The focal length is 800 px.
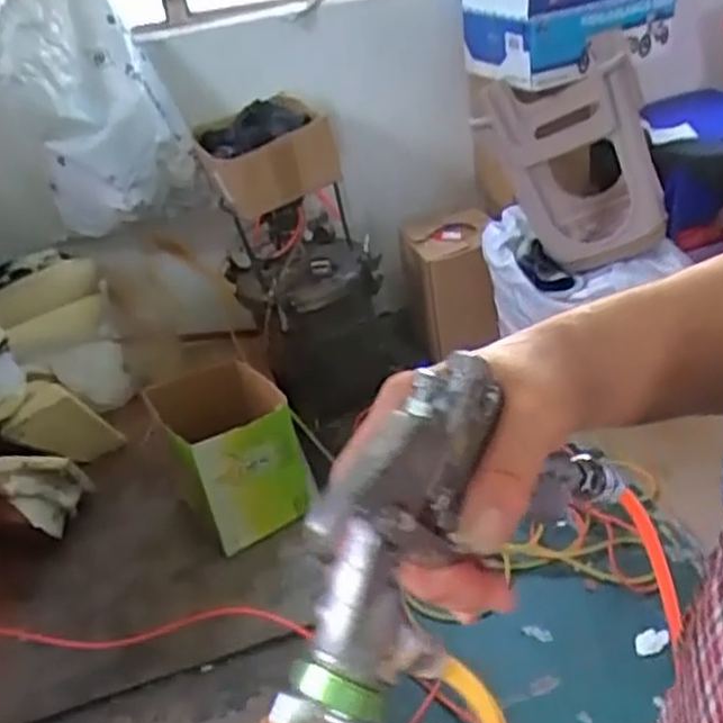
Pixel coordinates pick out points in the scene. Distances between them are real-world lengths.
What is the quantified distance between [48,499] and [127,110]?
0.80 metres

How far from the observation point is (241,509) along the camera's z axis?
59.85 inches

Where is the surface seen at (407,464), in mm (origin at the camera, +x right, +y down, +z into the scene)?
(15, 34, 262)

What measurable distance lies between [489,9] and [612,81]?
1.791 feet

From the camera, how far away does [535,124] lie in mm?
1964

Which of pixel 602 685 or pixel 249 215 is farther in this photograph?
pixel 249 215

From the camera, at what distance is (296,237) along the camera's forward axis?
193.0 centimetres

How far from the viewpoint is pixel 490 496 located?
0.917 feet

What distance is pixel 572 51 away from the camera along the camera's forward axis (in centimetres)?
195.5

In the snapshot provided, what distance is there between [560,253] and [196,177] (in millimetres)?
922

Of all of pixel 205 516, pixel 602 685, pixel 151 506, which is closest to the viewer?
pixel 602 685

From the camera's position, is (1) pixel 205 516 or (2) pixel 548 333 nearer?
(2) pixel 548 333

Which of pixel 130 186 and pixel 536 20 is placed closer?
pixel 130 186

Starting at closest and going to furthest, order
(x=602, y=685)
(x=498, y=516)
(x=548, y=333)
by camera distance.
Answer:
(x=498, y=516), (x=548, y=333), (x=602, y=685)

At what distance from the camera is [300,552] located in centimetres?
153.0

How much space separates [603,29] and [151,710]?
1750mm

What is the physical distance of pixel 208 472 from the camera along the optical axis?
57.34 inches

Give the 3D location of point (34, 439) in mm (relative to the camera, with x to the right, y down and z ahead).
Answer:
(-672, 159, 1651)

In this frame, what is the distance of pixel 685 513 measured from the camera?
1808 millimetres

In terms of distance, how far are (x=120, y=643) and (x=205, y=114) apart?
5.165 ft

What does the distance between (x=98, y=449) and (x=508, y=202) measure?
1142mm

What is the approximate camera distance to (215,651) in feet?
4.60

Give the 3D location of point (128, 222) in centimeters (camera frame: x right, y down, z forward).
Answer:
(-52.5, -31.4, 180.8)
